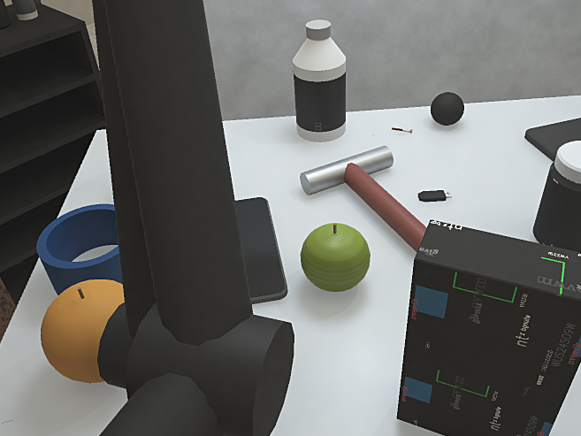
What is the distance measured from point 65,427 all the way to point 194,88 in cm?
31.0

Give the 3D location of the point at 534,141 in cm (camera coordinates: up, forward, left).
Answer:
(9.4, 67.8, -29.9)

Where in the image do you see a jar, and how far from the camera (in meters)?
(579, 195), 0.484 meters

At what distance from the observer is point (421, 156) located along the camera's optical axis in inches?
26.87

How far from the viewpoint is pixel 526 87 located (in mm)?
1101

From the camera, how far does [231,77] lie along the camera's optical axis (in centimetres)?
106.2

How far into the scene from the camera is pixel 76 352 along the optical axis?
1.338ft

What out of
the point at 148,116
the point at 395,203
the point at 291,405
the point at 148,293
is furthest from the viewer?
the point at 395,203

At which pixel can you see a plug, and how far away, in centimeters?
(433, 195), 61.0 centimeters

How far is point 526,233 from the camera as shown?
0.561 meters

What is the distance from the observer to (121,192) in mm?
298

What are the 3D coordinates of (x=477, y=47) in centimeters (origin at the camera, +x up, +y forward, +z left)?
(32.2, 104.5, -35.2)

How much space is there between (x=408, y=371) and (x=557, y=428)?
0.126 m

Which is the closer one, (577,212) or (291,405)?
(291,405)

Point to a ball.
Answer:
[447, 109]

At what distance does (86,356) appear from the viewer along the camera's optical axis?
409mm

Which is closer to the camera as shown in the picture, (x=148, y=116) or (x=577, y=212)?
(x=148, y=116)

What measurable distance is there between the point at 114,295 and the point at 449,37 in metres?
0.838

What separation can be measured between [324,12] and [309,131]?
14.90 inches

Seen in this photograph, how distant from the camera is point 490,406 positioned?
14.11 inches

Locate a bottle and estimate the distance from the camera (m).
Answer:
(319, 85), 0.671 m
